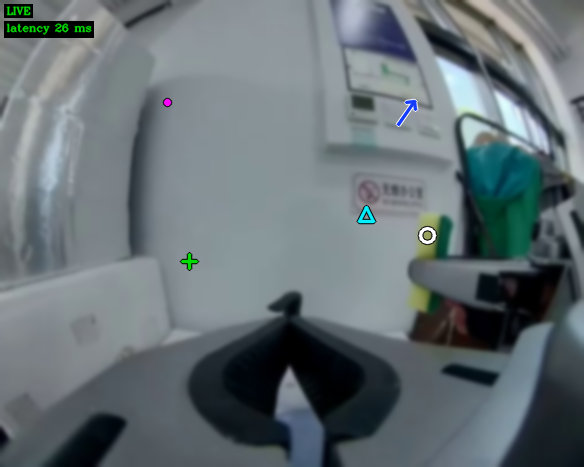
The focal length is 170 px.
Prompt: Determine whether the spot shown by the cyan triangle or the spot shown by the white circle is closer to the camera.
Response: spot shown by the white circle

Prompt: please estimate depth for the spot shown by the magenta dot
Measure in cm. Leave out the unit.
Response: 44.3

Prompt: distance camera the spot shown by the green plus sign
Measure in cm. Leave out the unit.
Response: 46.4

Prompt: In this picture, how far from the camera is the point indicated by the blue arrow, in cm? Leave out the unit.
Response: 41.0

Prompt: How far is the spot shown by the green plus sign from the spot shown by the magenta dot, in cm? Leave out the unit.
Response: 56.6

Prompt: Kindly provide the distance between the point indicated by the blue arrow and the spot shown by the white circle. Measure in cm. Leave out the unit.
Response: 57.8

